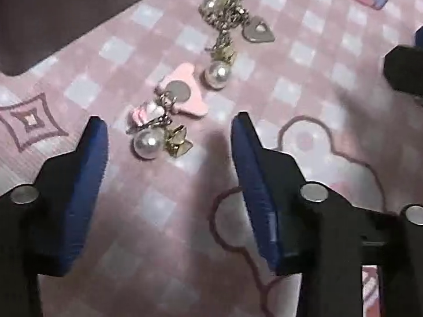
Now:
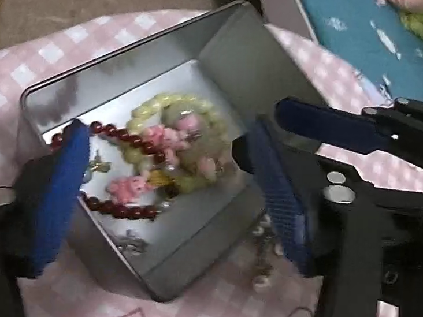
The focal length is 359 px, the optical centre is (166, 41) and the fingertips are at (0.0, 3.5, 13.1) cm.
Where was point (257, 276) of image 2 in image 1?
[215, 64]
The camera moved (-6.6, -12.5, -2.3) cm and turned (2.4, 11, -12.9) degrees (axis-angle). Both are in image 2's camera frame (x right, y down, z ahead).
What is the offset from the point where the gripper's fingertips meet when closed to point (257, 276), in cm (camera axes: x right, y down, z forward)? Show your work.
Match in image 1: (215, 64)
Lens distortion: too large to triangulate
Depth by eye ≈ 17.6 cm
Right of the camera ≈ 5.5 cm
Down from the camera ≈ 14.1 cm
Offset = (right, down, depth) - fingertips = (5.5, 14.1, 17.6) - (0.0, 3.5, 13.1) = (5.5, 10.6, 4.5) cm
Between the fingers? no
